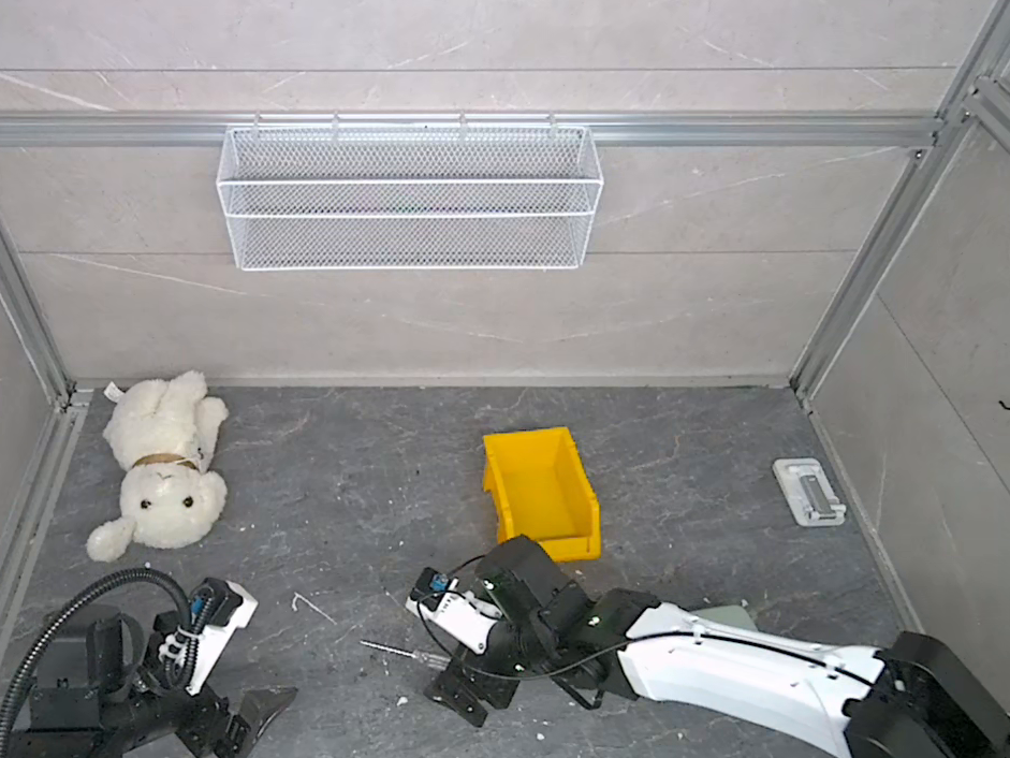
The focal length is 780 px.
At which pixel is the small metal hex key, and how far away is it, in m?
(315, 607), 0.988 m
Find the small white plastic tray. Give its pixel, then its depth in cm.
(803, 482), 109.9 cm
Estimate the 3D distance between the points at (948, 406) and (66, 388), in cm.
125.2
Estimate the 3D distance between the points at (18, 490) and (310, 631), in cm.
53.2
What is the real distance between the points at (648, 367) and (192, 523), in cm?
75.2
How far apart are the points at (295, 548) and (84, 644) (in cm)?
47.9
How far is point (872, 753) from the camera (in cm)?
44.8
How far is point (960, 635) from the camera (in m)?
0.938
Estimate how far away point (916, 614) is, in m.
1.036
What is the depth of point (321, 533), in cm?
105.6
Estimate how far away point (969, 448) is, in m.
0.940
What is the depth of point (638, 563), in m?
1.032
